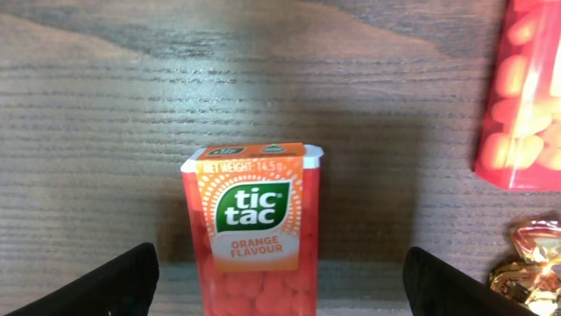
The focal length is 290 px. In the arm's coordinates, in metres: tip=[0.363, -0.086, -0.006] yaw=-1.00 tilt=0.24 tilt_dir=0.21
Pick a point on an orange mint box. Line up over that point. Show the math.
Orange mint box: at (254, 224)
Going straight down, the gripper lands at: (275, 264)
Gap right in the image ≈ -0.007 m
Gap up in the image ≈ 0.021 m
Image right, in the arm's axes = (cos(yaw), sin(yaw)) = (cos(-1.00), sin(-1.00)) = (0.540, -0.841)
Image up, in the arm's axes = (-sin(yaw), cos(yaw)) = (0.841, 0.540)
Move = gap right × image right + gap up × image up = -0.007 × (0.540, -0.841) + 0.021 × (0.841, 0.540) = (0.014, 0.017) m
Target = tip + move = (0.363, -0.086) + (0.014, 0.017) = (0.377, -0.069) m
Length of the move = √(0.014² + 0.017²) = 0.022 m
Lined up already (within 0.02 m)? 0.022 ≥ 0.02, so no
